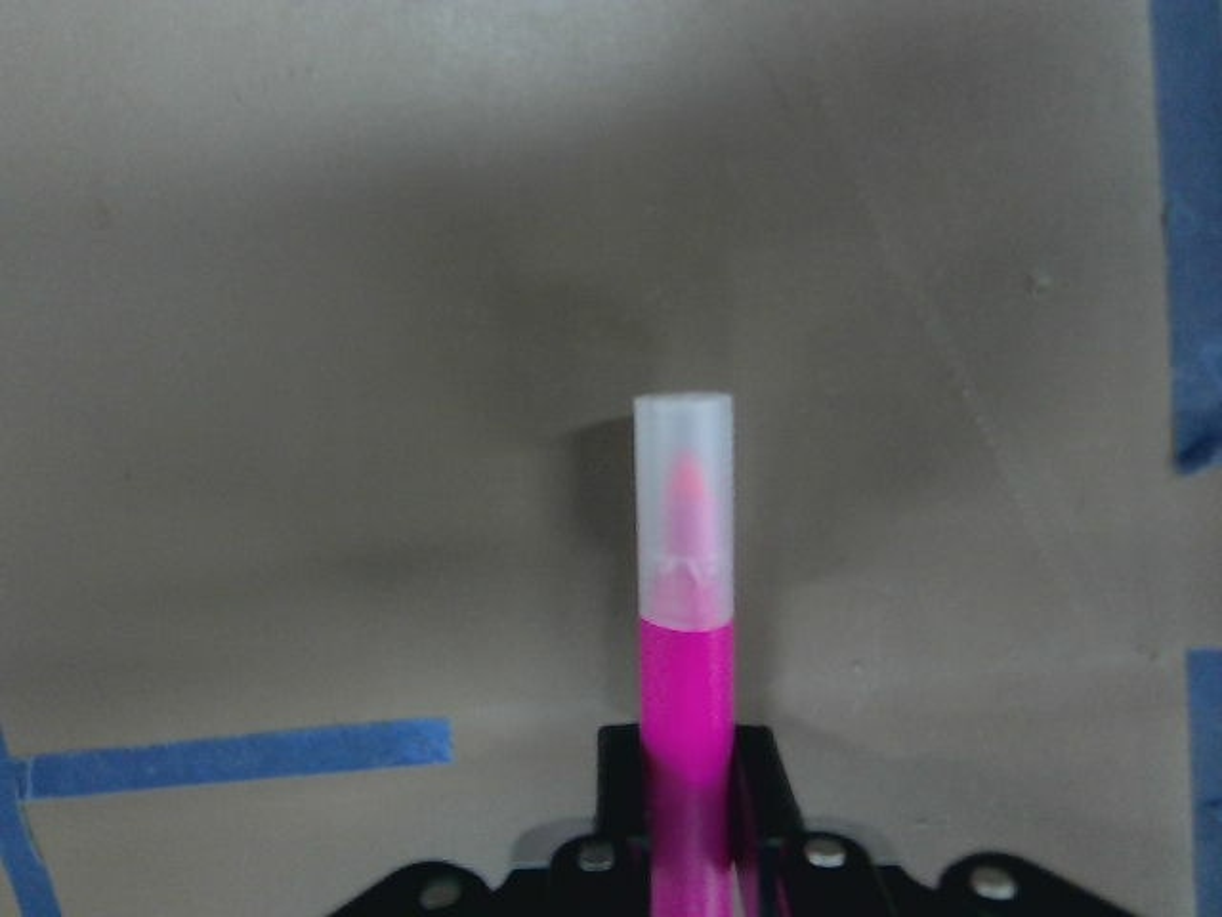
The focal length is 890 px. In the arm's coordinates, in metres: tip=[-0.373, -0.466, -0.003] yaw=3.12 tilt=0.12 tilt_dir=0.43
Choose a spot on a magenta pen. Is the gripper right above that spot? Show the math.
Magenta pen: at (686, 631)
Going straight down, the gripper lands at: (684, 779)
Error right in the picture ≈ 0.001 m
Error up in the picture ≈ 0.035 m
Picture right, in the arm's axes = (cos(yaw), sin(yaw)) = (cos(3.12), sin(3.12)) = (-1.000, 0.022)
Picture up, in the arm's axes = (-sin(yaw), cos(yaw)) = (-0.022, -1.000)
Move = error right × picture right + error up × picture up = 0.001 × (-1.000, 0.022) + 0.035 × (-0.022, -1.000) = (-0.002, -0.035) m
Target = tip + move = (-0.373, -0.466) + (-0.002, -0.035) = (-0.375, -0.501) m
Distance to move = √((-0.002)² + (-0.035)²) = 0.035 m
Lined up (within 0.02 m)? 0.035 ≥ 0.02, so no
